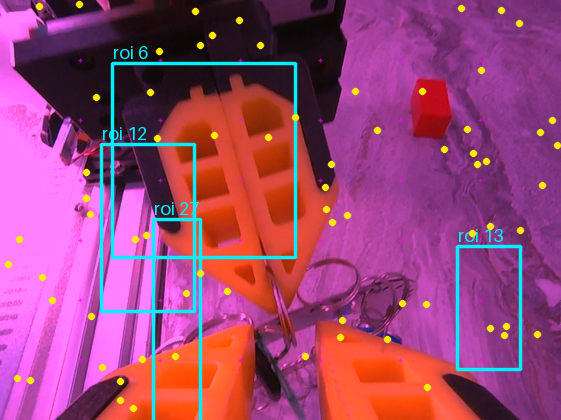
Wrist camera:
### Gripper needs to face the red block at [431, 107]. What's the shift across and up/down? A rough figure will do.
I'd say 148 millimetres to the right and 21 millimetres up.

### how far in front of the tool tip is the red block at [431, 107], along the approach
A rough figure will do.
Around 277 millimetres forward.

